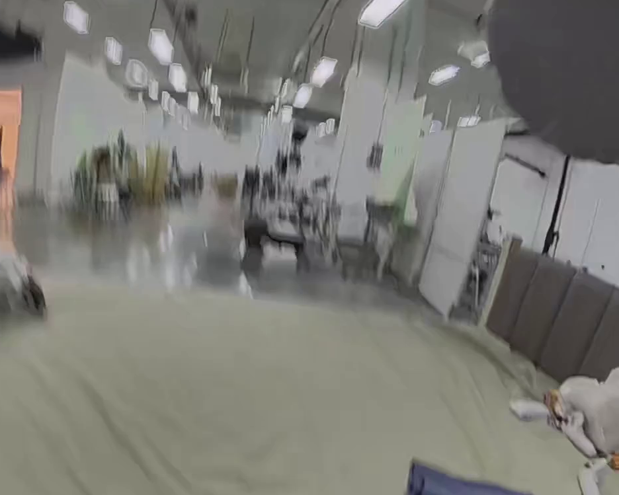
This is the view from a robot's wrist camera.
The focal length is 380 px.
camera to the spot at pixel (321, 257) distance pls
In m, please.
4.440 meters
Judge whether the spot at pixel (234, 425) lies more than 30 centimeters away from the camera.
Yes
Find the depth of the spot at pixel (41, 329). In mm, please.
629 millimeters
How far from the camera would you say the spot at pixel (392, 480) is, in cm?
44.3 centimeters
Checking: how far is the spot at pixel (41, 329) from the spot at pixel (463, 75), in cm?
760.0 centimeters
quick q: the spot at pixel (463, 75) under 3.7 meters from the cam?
No
